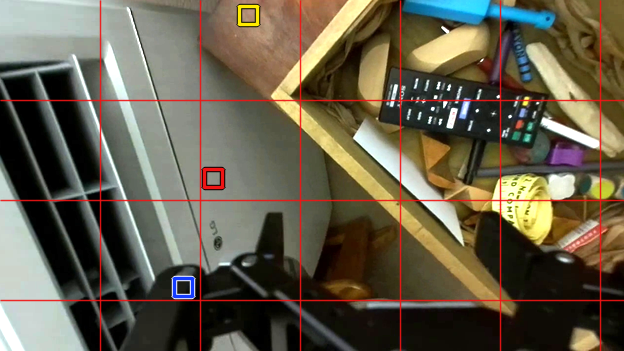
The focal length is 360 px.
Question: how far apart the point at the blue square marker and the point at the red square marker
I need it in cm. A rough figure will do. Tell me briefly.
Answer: Looks like 31 cm.

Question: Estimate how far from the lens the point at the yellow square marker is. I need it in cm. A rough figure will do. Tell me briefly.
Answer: 36 cm or so.

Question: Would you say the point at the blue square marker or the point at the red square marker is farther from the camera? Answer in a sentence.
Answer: The point at the red square marker is more distant.

